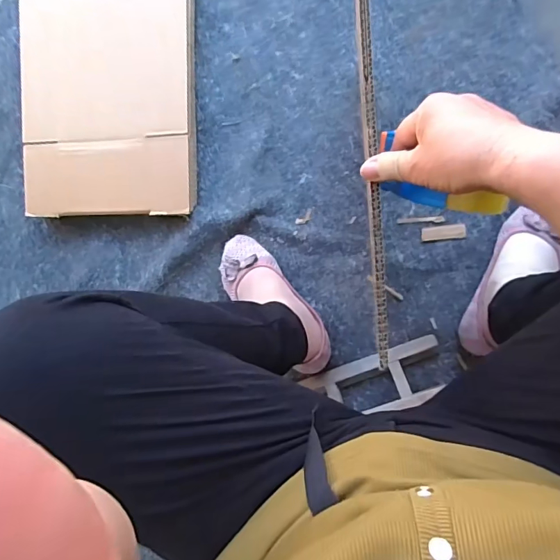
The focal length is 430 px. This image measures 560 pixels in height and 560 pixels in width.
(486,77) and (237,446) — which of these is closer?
(237,446)

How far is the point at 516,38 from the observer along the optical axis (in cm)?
62.9

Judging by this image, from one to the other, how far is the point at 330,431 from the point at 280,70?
0.557m

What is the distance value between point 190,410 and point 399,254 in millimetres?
421

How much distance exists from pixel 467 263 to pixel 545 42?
343 mm

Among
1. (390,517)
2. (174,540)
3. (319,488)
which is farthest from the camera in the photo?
(174,540)

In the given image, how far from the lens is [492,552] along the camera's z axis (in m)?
0.199

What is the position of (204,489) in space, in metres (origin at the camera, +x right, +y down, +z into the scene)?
(-0.063, 0.173, 0.368)

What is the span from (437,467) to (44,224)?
74.7 centimetres

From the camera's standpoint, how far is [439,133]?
30.8 centimetres

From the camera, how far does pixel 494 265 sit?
0.602 metres

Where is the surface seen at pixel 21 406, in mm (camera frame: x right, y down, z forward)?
(-161, 78, 272)

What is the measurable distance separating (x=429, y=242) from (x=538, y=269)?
0.158 m

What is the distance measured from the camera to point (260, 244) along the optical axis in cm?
71.2

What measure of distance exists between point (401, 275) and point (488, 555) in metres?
0.497

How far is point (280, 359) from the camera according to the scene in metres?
0.573

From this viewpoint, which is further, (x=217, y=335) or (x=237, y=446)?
(x=217, y=335)

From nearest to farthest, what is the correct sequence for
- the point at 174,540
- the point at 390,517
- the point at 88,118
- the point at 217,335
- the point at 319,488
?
the point at 390,517, the point at 319,488, the point at 174,540, the point at 217,335, the point at 88,118

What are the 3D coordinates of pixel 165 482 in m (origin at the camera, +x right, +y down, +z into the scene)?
(-0.091, 0.160, 0.351)

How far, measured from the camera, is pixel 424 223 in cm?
66.4

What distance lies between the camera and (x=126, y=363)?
341 millimetres

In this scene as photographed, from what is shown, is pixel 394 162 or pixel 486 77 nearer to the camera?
pixel 394 162

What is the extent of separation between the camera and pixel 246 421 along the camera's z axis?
0.396m
